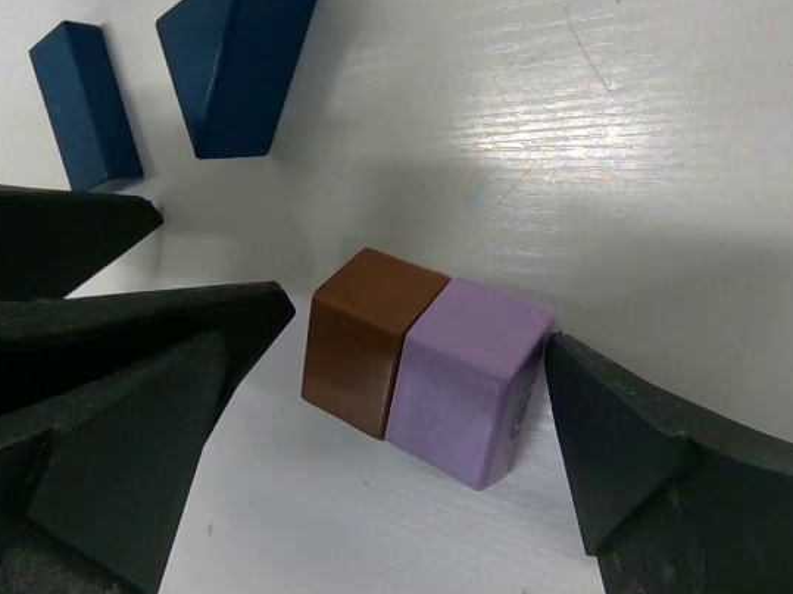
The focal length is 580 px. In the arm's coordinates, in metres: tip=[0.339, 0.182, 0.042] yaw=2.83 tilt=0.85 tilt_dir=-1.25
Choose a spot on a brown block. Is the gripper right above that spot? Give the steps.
Brown block: pixel (358, 337)
Spot straight below the gripper: (380, 347)
Offset right in the image ≈ -0.007 m
Offset up in the image ≈ 0.002 m
Image right, in the arm's axes = (cos(yaw), sin(yaw)) = (cos(2.83), sin(2.83)) = (-0.952, 0.307)
Image up, in the arm's axes = (-sin(yaw), cos(yaw)) = (-0.307, -0.952)
Move = offset right · image right + offset up · image up = -0.007 · (-0.952, 0.307) + 0.002 · (-0.307, -0.952) = (0.006, -0.004) m
Target = tip + move = (0.339, 0.182) + (0.006, -0.004) = (0.345, 0.178) m
Length of the move = √(0.006² + (-0.004)²) = 0.007 m
Lined up (within 0.02 m)? 0.007 < 0.02, so yes
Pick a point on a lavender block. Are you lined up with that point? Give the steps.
Lavender block: pixel (471, 384)
Spot straight below the gripper: (380, 347)
Offset right in the image ≈ 0.026 m
Offset up in the image ≈ -0.003 m
Image right, in the arm's axes = (cos(yaw), sin(yaw)) = (cos(2.83), sin(2.83)) = (-0.952, 0.307)
Image up, in the arm's axes = (-sin(yaw), cos(yaw)) = (-0.307, -0.952)
Move = offset right · image right + offset up · image up = 0.026 · (-0.952, 0.307) + (-0.003) · (-0.307, -0.952) = (-0.024, 0.011) m
Target = tip + move = (0.339, 0.182) + (-0.024, 0.011) = (0.315, 0.193) m
Length of the move = √((-0.024)² + 0.011²) = 0.026 m
Lined up (within 0.02 m)? 0.026 ≥ 0.02, so no
